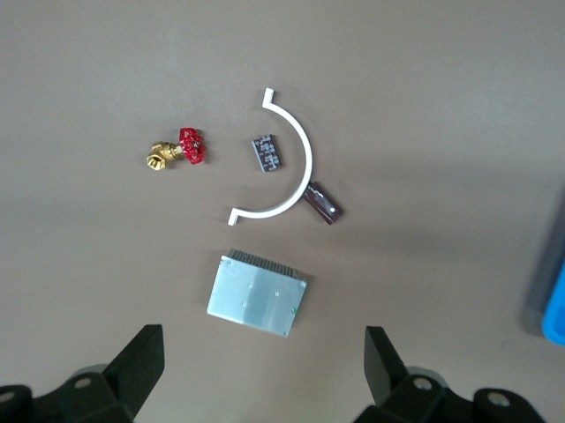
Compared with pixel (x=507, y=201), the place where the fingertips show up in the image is lower.
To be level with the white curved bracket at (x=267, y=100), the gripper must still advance 30.7 centimetres.
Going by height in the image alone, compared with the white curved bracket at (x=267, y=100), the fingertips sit lower.
